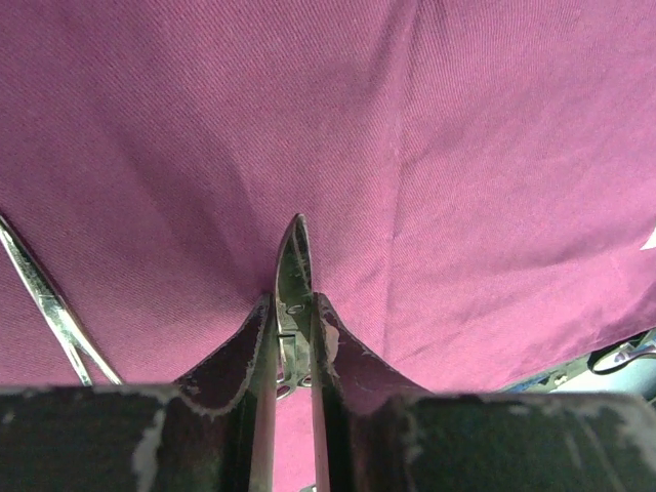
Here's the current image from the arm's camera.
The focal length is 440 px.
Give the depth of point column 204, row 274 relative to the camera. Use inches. 4.9
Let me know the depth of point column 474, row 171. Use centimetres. 15.1
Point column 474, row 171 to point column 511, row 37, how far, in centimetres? 4.3
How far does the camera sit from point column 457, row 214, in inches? 6.4
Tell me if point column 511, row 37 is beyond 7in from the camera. No.
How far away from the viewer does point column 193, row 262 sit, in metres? 0.120
